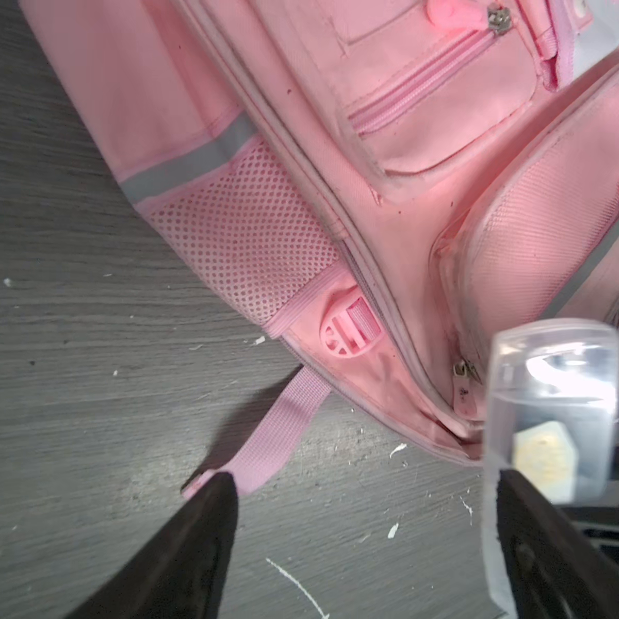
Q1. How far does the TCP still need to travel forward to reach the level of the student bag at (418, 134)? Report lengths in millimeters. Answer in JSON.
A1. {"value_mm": 105}

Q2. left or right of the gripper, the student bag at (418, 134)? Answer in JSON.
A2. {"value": "right"}

